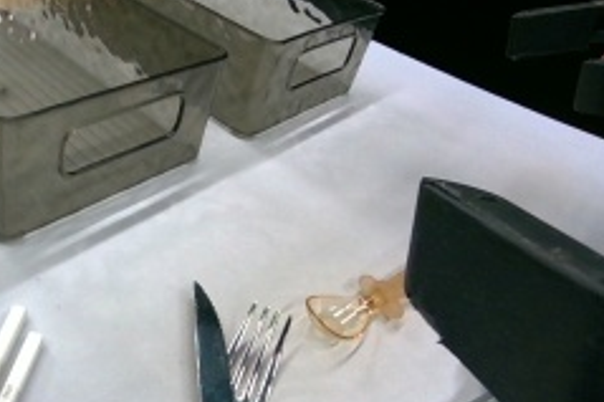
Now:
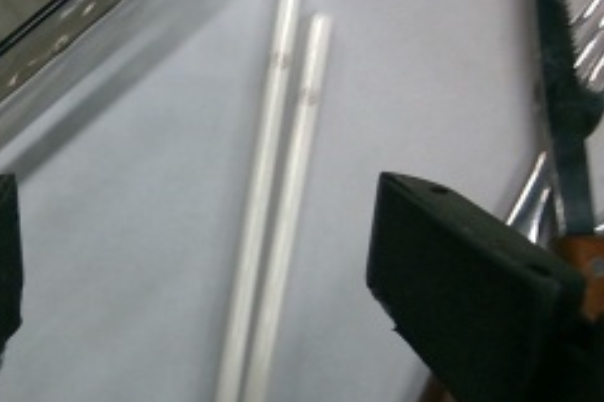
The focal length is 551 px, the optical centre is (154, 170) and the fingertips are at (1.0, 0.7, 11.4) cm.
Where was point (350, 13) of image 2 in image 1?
[61, 335]
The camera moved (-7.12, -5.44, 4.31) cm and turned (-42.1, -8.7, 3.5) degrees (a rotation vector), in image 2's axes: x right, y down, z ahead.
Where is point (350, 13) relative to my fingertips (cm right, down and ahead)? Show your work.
Same point in image 1: (61, 335)
Lens distortion: small
Corrected for the turn = (61, 335) rotated by (42.1, 8.7, -3.5) degrees = (144, -89)
Disparity in x = 144 - 350 = -206 px
Pixels from centre = 144 - 154 = -10 px
Depth = (focal length * move right - pixels from centre * move ahead) / disparity = (551 * (-7.12) - (-10) * 4.31) / (-206) = (-3923.12 - (-43.1)) / (-206) = -3880.02 / (-206) = 18.8 cm
Right of the camera = (x - centre x) * depth / focal length = (350 - 154) * 18.8 / 551 = 6.7 cm
Down from the camera = (y - centre y) * depth / focal length = (13 - 170) * 18.8 / 551 = -5.4 cm
Offset = (right, down, depth) - fingertips = (6.7, -5.4, 18.8) - (1.0, 0.7, 11.4) = (5.7, -6.1, 7.4) cm
Is that point where the fingertips would close? no
